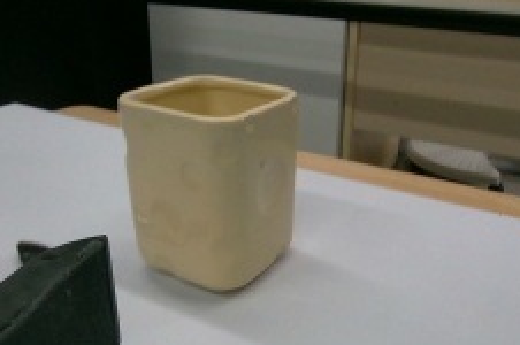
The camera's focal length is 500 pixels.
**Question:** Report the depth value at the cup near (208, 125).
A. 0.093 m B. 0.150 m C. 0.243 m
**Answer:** C. 0.243 m

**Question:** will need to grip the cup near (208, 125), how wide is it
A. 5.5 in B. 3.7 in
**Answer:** B. 3.7 in

